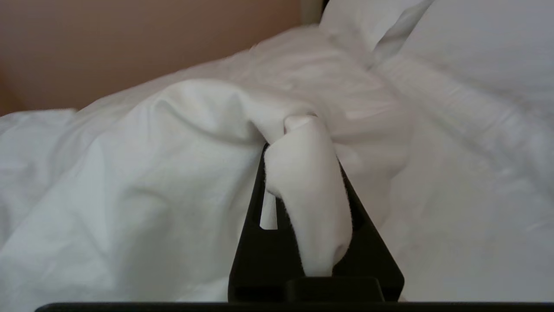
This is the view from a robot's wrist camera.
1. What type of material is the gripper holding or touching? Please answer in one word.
Fabric
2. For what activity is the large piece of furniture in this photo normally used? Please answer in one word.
Sleeping
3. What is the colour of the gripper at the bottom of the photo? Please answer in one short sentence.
The gripper is black.
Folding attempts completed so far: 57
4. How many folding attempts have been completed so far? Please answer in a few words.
57 folding attempts
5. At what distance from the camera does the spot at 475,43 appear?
~69.1 centimeters.
